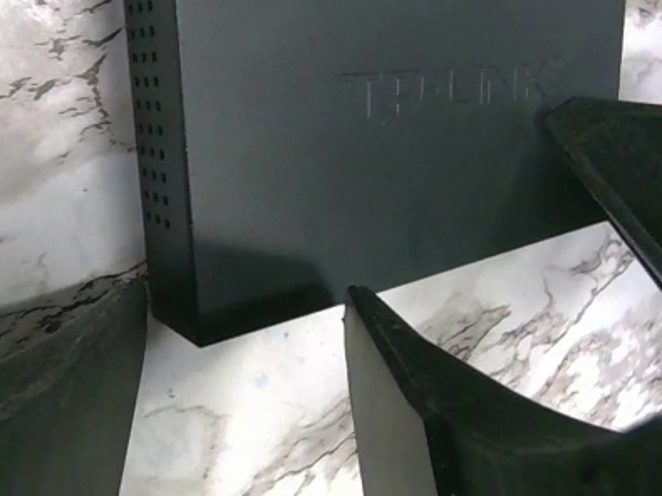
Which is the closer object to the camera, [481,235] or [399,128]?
[399,128]

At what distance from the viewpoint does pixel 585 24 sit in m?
0.198

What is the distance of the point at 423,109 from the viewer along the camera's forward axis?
162mm

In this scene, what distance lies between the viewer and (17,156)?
0.129 meters

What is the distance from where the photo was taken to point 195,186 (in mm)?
128

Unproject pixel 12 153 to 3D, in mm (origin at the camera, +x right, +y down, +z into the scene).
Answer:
(-65, -19, 128)

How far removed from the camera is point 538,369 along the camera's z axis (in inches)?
10.73

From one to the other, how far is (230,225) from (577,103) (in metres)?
0.109

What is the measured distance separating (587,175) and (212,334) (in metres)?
0.111

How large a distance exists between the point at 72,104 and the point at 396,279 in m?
0.088

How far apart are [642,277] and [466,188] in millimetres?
174

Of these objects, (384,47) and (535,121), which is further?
(535,121)

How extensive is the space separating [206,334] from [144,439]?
0.144ft

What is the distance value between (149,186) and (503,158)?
9.9 centimetres

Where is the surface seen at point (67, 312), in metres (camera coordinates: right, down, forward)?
(-0.059, 0.014, 0.143)

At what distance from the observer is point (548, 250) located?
0.853 ft

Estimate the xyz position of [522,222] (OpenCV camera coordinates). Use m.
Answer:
(0.055, -0.008, 0.197)

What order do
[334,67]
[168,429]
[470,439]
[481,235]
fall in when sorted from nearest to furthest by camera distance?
[470,439] < [334,67] < [168,429] < [481,235]

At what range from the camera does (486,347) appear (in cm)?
24.7

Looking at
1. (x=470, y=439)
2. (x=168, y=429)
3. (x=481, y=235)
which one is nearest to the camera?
(x=470, y=439)

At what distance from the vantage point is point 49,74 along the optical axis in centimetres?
12.9

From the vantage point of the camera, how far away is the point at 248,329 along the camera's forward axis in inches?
5.67

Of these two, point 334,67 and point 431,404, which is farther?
point 334,67
